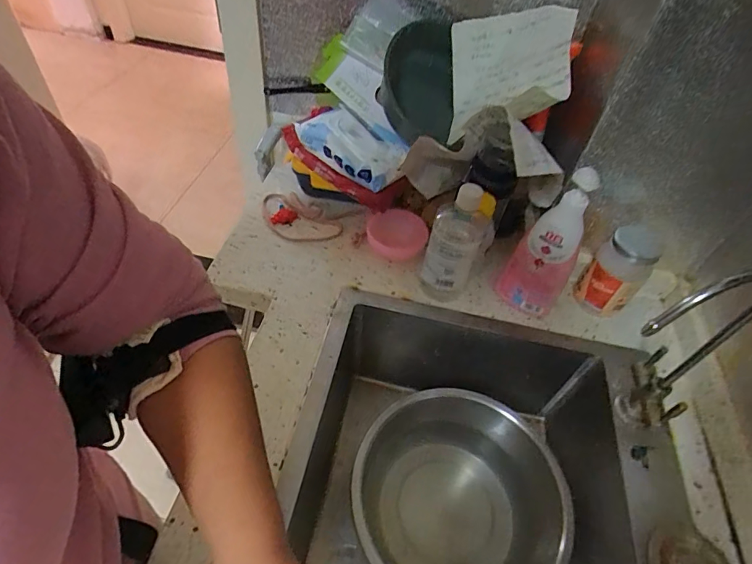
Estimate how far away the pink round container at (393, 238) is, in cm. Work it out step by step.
Opposite edges: (366, 235), (429, 235)
Physical span ≈ 9.6 cm
Span in pixels = 429 - 366 = 63 px
Focal length ≈ 450 px
Depth = focal length × physical span / span in pixels = 450 × 9.6 / 63 = 68.6 cm
